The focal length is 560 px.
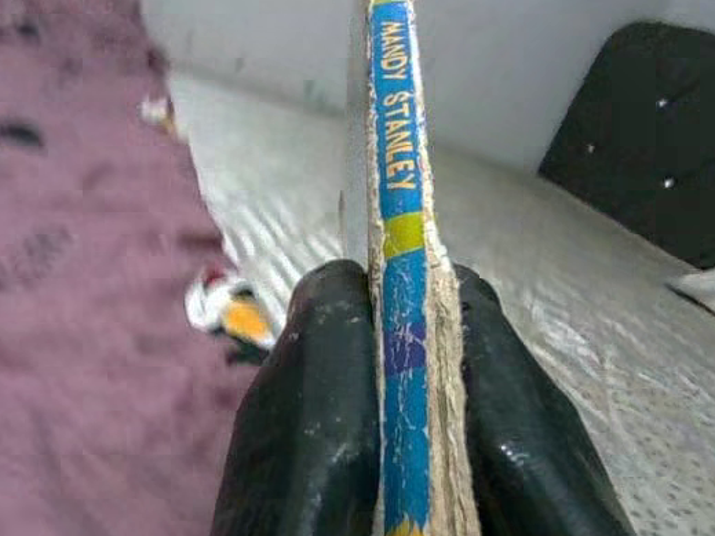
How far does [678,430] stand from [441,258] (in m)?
0.612

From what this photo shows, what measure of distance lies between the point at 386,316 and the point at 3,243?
16.36 inches

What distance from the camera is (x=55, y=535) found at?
0.219 m

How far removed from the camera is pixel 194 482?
0.267 metres

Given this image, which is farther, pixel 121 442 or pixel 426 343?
pixel 121 442

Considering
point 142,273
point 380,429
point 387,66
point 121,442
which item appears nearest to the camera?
point 380,429

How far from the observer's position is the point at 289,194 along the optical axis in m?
0.765

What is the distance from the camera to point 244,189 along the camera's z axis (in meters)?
0.723

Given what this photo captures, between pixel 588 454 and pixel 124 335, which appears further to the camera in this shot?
pixel 124 335

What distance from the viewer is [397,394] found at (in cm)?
6.4

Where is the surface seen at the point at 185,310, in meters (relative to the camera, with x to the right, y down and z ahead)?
(-0.124, 0.031, 0.401)

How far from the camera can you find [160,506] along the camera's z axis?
0.248 m

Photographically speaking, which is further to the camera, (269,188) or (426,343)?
(269,188)

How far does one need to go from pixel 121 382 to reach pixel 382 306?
11.13 inches

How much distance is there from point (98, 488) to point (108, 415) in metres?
0.047

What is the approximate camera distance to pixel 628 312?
2.855 ft

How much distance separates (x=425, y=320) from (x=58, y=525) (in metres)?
0.224

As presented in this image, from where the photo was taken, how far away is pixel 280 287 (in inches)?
21.00

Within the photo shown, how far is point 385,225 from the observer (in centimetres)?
7.6

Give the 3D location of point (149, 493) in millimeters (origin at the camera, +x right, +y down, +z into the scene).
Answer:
(-94, 102, 253)

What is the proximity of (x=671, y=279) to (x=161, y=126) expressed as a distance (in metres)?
1.016

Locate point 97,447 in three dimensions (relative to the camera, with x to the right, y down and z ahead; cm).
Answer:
(-12.5, 8.6, 26.7)

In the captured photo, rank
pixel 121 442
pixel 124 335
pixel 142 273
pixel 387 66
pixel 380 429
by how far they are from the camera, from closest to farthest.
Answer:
pixel 380 429 < pixel 387 66 < pixel 121 442 < pixel 124 335 < pixel 142 273
